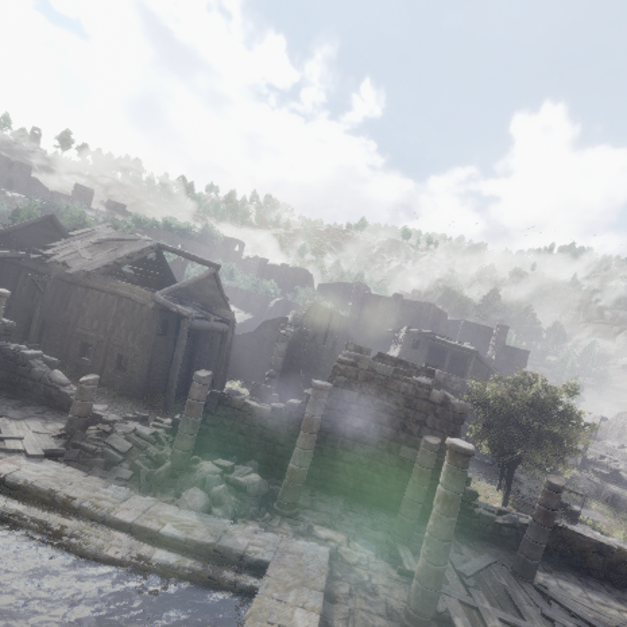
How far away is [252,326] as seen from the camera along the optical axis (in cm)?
6205

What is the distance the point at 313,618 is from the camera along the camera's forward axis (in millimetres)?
7359

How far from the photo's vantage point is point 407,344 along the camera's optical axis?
133 ft

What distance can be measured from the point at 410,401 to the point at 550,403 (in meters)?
13.5

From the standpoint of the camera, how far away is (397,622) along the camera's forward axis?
8.31 meters

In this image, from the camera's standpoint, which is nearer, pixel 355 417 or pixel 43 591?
pixel 43 591

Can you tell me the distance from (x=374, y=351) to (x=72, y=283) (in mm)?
38348

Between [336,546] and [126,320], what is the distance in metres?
18.2

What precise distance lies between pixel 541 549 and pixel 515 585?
4.05ft

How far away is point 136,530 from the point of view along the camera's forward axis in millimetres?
9396

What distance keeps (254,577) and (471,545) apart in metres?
7.95

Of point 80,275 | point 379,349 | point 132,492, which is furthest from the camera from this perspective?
point 379,349

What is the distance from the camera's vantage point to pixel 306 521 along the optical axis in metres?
12.0

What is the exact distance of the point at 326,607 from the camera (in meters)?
8.24

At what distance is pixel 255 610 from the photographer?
7194mm

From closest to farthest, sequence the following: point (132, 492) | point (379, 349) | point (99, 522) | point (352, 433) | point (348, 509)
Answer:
point (99, 522)
point (132, 492)
point (348, 509)
point (352, 433)
point (379, 349)

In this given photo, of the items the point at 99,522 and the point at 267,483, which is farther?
the point at 267,483

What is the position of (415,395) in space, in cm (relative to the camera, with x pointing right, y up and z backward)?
(355, -289, -1443)

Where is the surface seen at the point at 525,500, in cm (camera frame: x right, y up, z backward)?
(1448, -1287, -2749)

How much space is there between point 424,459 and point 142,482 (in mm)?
7849

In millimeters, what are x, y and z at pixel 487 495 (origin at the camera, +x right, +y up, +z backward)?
(11081, -11645, -25757)

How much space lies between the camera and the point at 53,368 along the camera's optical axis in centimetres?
1673

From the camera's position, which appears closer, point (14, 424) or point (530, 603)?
point (530, 603)
